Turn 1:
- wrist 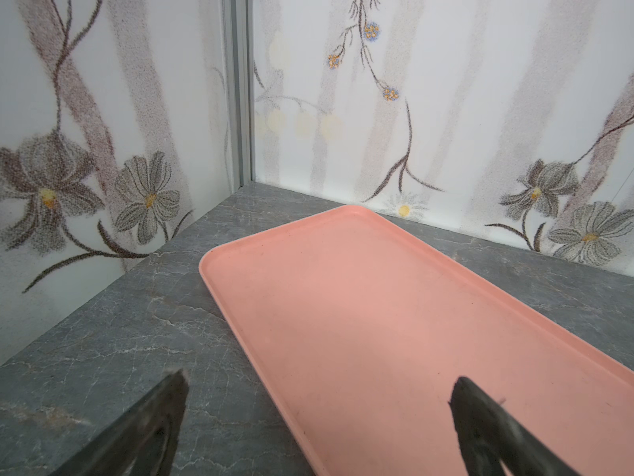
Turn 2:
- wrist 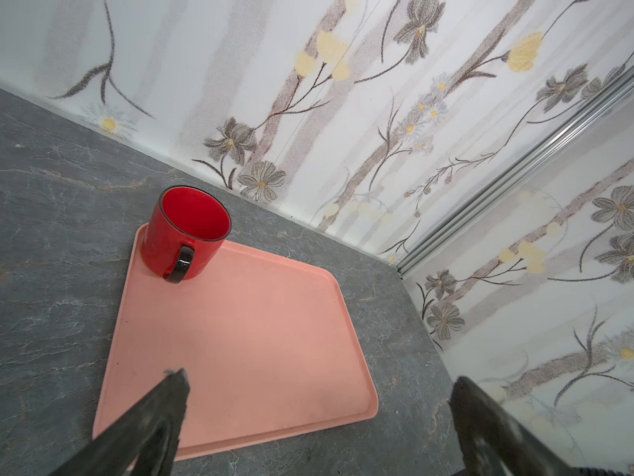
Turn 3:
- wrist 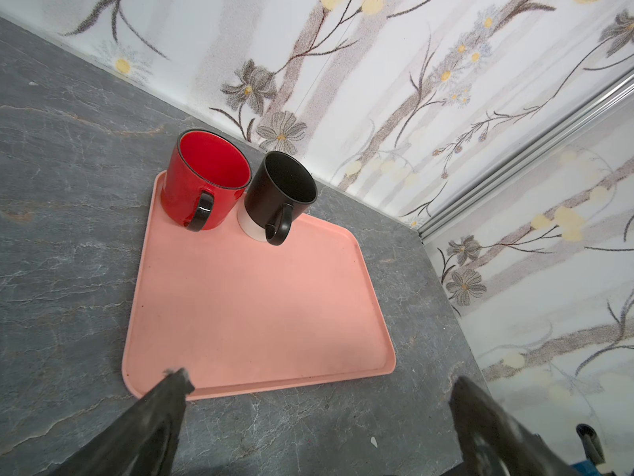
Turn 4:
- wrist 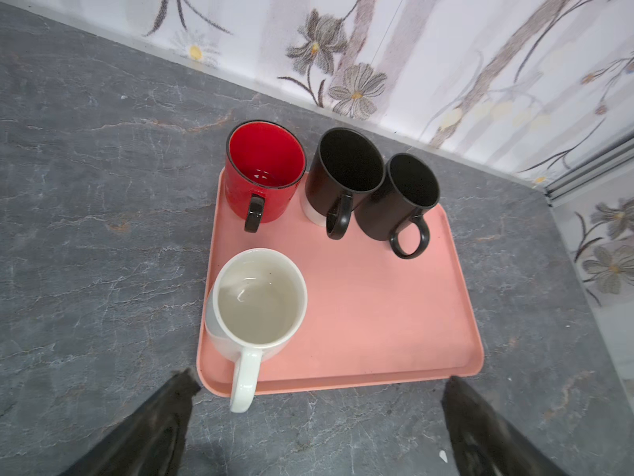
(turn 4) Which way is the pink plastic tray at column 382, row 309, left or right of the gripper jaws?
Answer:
right
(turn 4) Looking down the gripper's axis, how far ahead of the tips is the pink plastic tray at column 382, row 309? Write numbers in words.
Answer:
twenty-two centimetres
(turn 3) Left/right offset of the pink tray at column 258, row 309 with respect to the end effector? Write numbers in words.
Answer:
seven centimetres to the left
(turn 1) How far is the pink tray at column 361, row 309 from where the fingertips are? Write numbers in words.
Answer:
nineteen centimetres
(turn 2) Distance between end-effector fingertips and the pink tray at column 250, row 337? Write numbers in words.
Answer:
thirty centimetres
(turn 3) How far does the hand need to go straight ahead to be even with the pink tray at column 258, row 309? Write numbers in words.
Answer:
twenty centimetres
